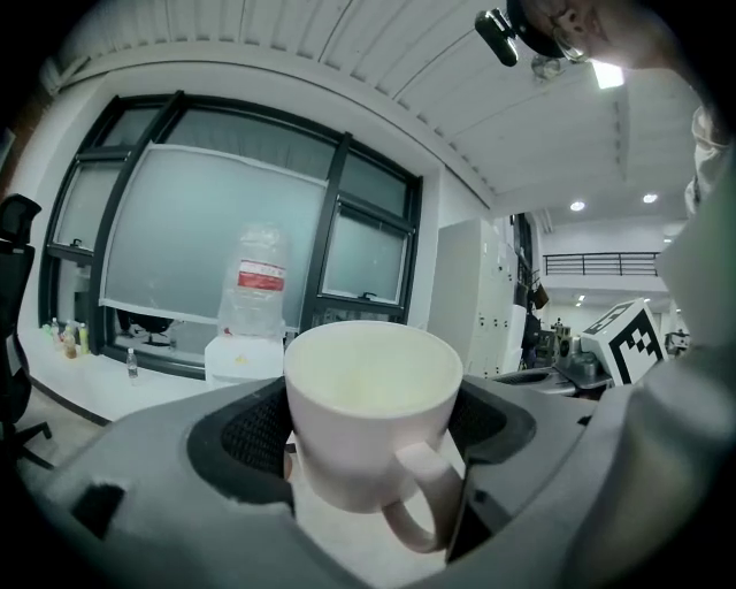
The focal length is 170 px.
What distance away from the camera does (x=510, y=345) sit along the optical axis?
1462mm

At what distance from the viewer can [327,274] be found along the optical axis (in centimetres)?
128.4

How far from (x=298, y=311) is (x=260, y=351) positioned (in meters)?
0.66

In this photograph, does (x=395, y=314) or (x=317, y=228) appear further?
(x=395, y=314)

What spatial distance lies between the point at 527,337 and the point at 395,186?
2.56 m

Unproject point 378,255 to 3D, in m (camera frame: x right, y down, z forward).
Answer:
(0.092, -0.348, 1.524)

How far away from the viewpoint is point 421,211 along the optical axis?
162.8cm

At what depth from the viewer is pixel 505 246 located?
1.31 meters

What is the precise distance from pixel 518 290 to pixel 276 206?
8.977 ft

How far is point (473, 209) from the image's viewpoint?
5.807ft

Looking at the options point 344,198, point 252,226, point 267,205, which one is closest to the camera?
point 252,226

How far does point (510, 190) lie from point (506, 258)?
1338mm

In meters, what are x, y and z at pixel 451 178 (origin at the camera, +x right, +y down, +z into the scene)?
(0.887, -1.248, 1.559)

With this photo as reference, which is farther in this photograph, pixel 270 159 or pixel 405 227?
pixel 405 227

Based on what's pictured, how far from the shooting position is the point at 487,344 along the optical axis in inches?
45.83

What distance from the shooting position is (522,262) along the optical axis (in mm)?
3197

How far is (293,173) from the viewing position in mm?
1103
